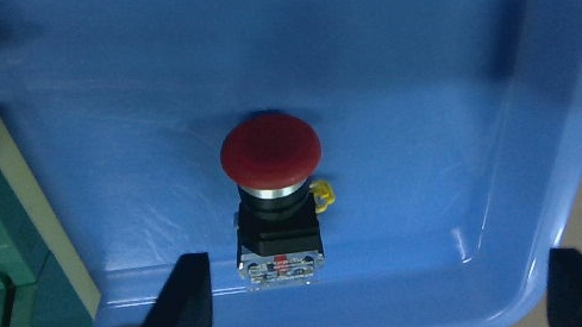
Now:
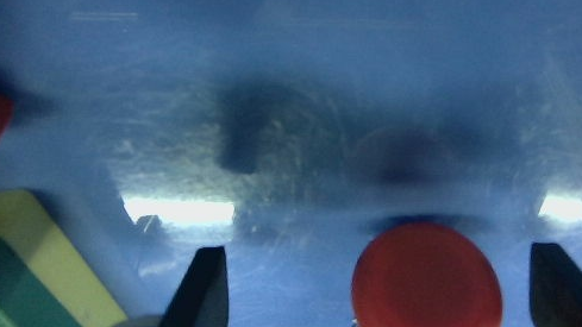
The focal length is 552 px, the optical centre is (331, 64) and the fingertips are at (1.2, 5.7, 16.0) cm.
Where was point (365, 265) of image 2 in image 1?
[229, 140]
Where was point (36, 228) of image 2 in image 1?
out of view
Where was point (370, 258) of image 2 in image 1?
[233, 135]
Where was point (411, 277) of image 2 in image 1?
[259, 139]
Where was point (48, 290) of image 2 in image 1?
[6, 181]
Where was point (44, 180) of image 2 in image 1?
[0, 95]
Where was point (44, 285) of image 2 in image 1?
[4, 177]
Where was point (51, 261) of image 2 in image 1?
[7, 160]
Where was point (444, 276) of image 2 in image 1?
[281, 135]
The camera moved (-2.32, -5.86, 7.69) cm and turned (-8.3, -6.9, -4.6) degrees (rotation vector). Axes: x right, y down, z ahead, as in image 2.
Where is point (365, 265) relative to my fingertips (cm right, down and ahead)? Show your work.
Match in image 1: (229, 140)
Lens distortion: small
Without the rotation = (229, 140) rotated by (8.3, 6.9, 4.6) degrees = (295, 53)
Parallax in y = 53 − 265 = -212 px
Pixels from centre = 53 − 64 = -11 px
Depth = (focal length × move down − pixels from centre × move ahead) / parallax = (552 × (-5.86) − (-11) × 7.69) / (-212) = (-3234.72 − (-84.59)) / (-212) = -3150.13 / (-212) = 14.9 cm
Right of the camera = (x − centre x) × depth / focal length = (365 − 331) × 14.9 / 552 = 0.9 cm
Down from the camera = (y − centre y) × depth / focal length = (265 − 64) × 14.9 / 552 = 5.4 cm
From the fingertips = (right, down, depth) − fingertips = (0.9, 5.4, 14.9) − (1.2, 5.7, 16.0) = (-0.3, -0.3, -1.1) cm
Between the fingers? yes
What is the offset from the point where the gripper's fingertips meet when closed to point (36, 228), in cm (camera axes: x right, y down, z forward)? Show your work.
Match in image 1: out of view, so can't triangulate
Estimated depth ≈ 14.6 cm
Right of the camera = (x − centre x) × depth / focal length = (36 − 331) × 14.6 / 552 = -7.8 cm
Down from the camera = (y − centre y) × depth / focal length = (228 − 64) × 14.6 / 552 = 4.3 cm
From the fingertips = (right, down, depth) − fingertips = (-7.8, 4.3, 14.6) − (1.2, 5.7, 16.0) = (-9.0, -1.4, -1.4) cm
Between the fingers? no
